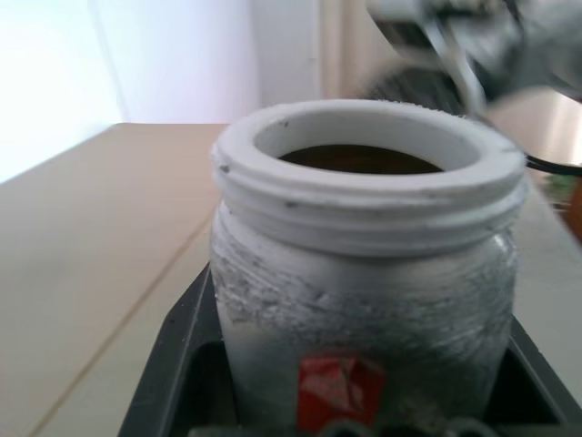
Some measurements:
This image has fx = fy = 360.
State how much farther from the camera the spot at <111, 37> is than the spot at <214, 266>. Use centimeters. about 75.7 centimeters
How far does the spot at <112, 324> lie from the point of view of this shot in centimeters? about 29.5 centimeters
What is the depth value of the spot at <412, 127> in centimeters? about 6.3 centimeters
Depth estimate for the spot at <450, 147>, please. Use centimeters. about 6.1 centimeters
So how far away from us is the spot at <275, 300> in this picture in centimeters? about 5.7 centimeters
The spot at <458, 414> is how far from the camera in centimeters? about 6.2 centimeters
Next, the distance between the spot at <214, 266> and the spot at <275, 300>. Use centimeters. about 1.2 centimeters
